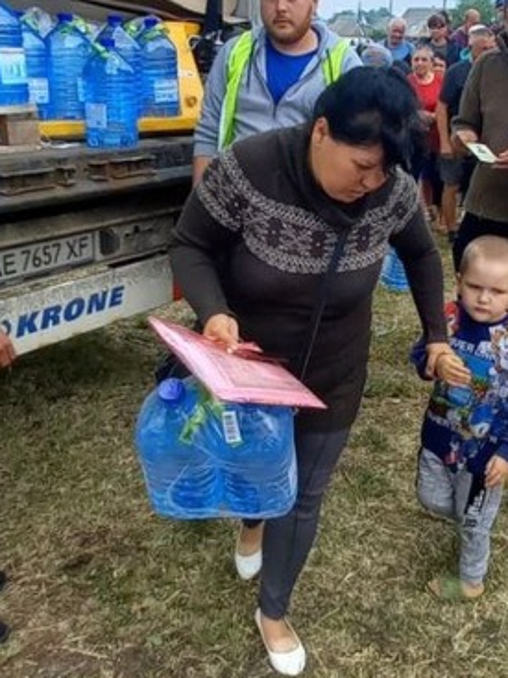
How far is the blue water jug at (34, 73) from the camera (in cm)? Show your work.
Opposite edges: (31, 20), (41, 118)
Real size ~ 36.9 cm
Size in pixels = sqrt((41 - 31)**2 + (118 - 20)**2) = 99 px
Focal length ~ 820 px
Depth = focal length * real size / size in pixels = 820 * 36.9 / 99 = 305.6 cm
